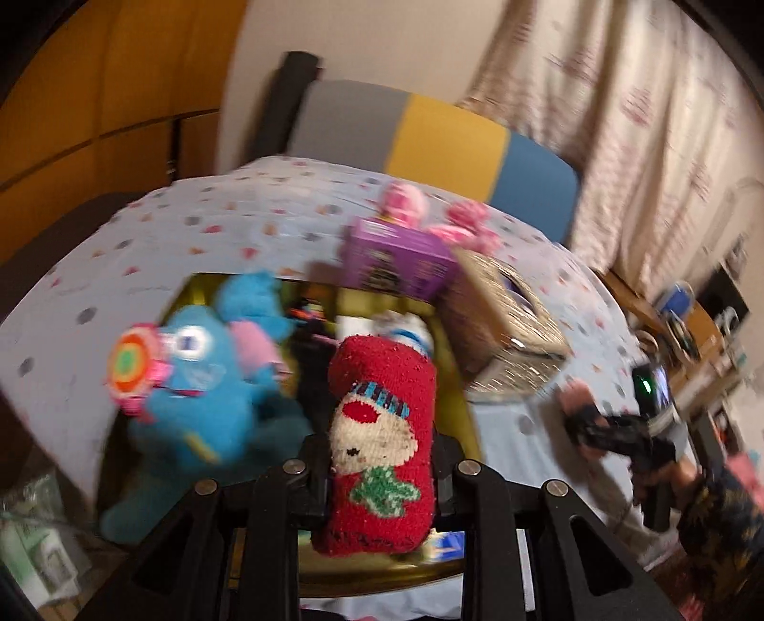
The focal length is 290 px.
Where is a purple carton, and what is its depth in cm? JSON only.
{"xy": [396, 258], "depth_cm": 31.4}
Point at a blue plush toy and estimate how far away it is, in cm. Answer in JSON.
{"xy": [209, 382], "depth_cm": 17.2}
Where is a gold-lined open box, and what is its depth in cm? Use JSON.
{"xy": [466, 422], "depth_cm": 23.3}
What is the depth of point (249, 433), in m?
0.170
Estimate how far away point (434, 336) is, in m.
0.309
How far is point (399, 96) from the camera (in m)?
0.784
